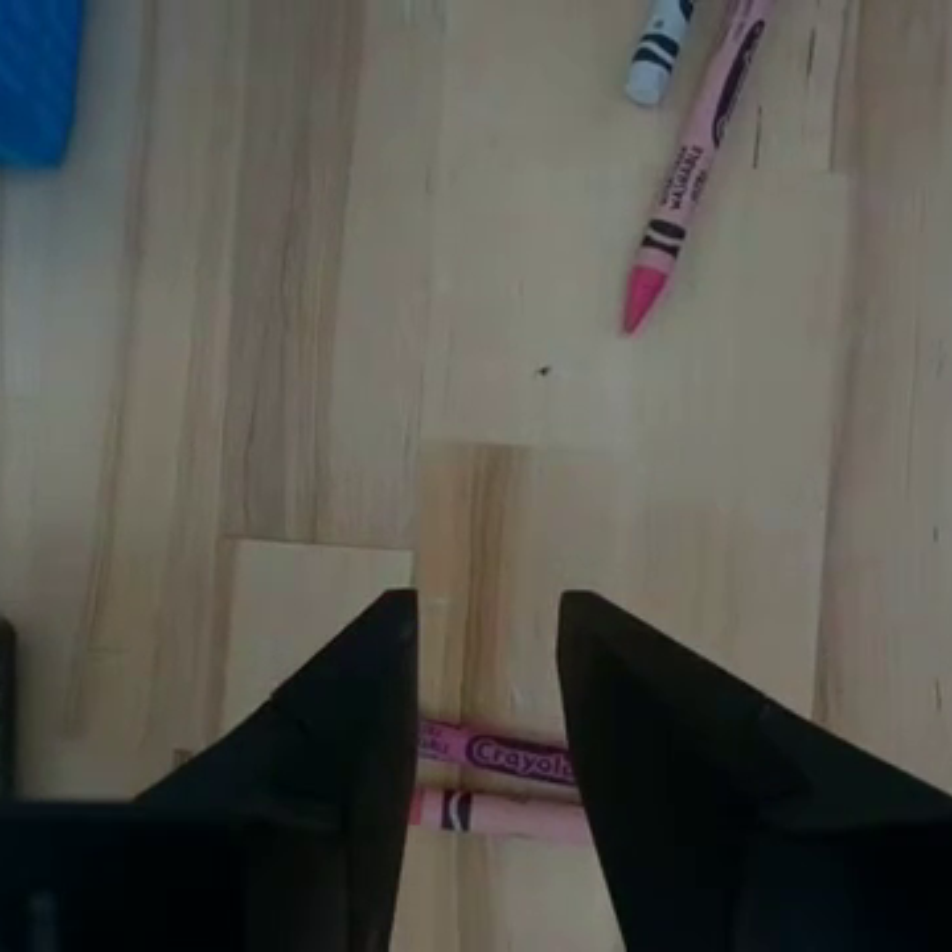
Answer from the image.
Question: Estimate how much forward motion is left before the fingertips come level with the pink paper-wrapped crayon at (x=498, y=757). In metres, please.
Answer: About 0.06 metres along the axis.

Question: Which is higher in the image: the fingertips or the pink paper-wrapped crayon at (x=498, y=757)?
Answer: The fingertips are higher in the image.

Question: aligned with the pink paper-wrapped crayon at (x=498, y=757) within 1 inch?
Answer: No

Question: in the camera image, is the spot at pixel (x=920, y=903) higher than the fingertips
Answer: No.

